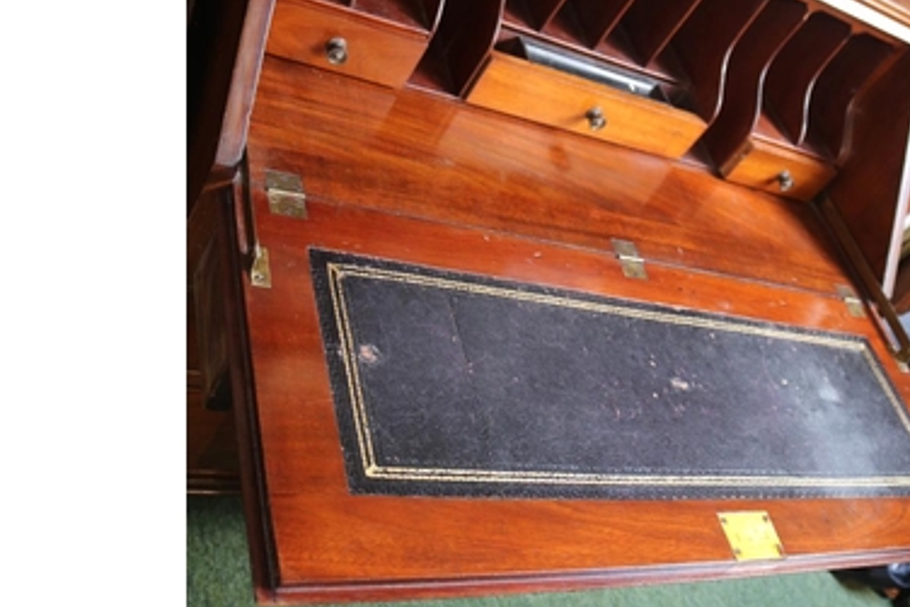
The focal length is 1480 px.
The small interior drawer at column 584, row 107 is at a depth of 1.907 m.
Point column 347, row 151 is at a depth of 1.674 m.
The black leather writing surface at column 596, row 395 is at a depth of 1.624 m.
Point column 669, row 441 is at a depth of 1.640 m.
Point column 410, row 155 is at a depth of 1.725 m.
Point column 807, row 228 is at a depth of 2.158 m.
